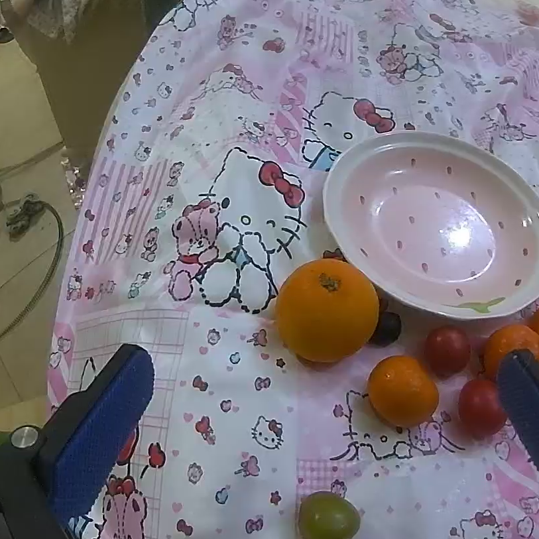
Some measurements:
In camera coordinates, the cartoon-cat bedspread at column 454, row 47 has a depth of 55.3 centimetres.
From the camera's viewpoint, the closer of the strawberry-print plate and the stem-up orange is the stem-up orange.
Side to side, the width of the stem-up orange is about 6.2 centimetres.
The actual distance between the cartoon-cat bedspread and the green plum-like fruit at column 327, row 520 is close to 60.7 centimetres.
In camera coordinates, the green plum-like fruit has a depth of 15.8 centimetres.
